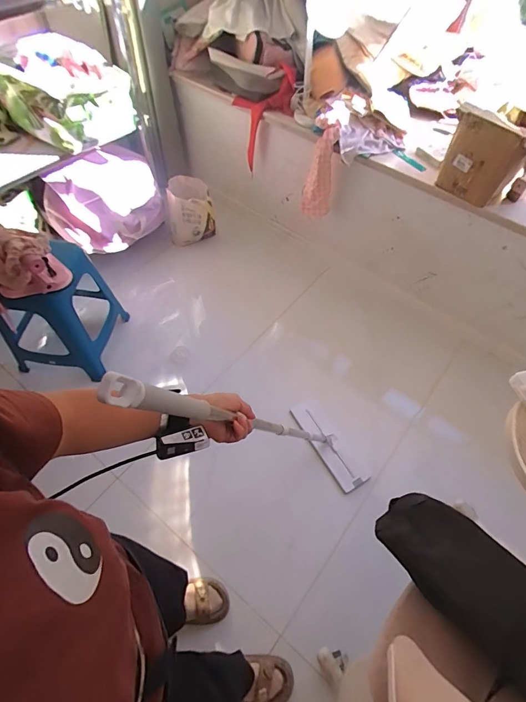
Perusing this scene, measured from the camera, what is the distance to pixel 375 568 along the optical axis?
4.290 ft

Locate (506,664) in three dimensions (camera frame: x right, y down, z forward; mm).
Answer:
(456, 587, 732)

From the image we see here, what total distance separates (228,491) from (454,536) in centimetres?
90.0

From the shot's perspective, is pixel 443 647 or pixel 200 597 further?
pixel 200 597

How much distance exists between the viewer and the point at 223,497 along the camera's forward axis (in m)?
1.52

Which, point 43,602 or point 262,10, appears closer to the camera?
point 43,602

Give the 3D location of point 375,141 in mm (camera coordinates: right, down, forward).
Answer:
(459, -856, 1595)

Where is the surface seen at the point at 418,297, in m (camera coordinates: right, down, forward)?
(0.763, -0.261, 1.923)

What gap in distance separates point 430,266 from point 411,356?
0.49 metres

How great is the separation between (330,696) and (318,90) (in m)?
2.19

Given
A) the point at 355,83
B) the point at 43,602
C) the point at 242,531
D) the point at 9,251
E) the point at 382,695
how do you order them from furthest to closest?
the point at 355,83 > the point at 242,531 > the point at 9,251 > the point at 382,695 > the point at 43,602

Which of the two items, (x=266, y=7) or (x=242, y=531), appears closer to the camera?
(x=242, y=531)

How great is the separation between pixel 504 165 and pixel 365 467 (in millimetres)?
1156

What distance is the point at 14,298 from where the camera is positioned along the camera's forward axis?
1.26 meters

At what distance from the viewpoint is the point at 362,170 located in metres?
1.60

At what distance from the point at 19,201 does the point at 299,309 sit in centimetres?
139.1

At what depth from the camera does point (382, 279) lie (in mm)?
1982

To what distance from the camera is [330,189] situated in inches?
69.23

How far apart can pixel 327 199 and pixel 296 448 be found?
1.14 meters

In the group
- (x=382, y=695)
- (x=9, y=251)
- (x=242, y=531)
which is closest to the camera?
(x=382, y=695)

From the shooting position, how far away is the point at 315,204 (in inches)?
73.31

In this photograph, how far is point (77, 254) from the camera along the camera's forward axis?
55.14 inches

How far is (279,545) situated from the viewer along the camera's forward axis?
1.43 m
